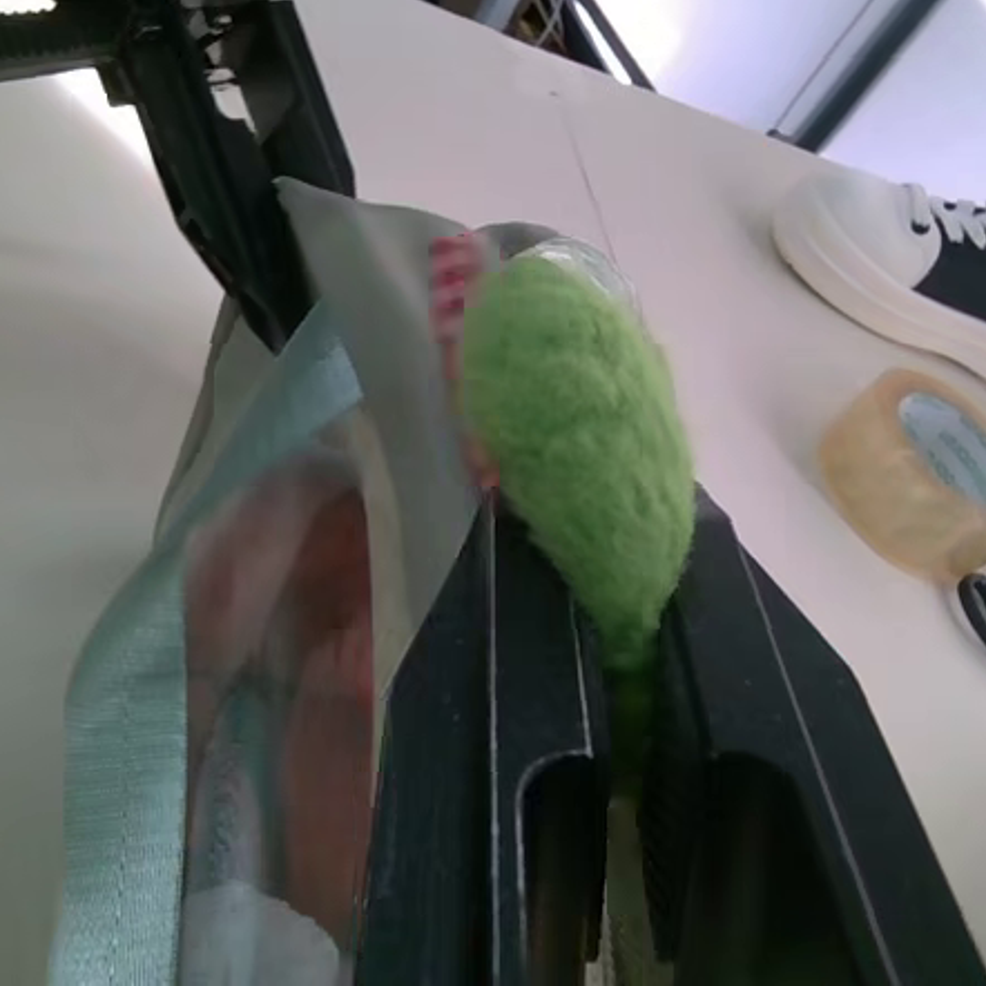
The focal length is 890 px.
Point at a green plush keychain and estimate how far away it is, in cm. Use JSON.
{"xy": [581, 438], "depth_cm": 6.6}
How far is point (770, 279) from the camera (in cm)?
53.9
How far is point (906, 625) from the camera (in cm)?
40.1
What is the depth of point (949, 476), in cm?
42.2
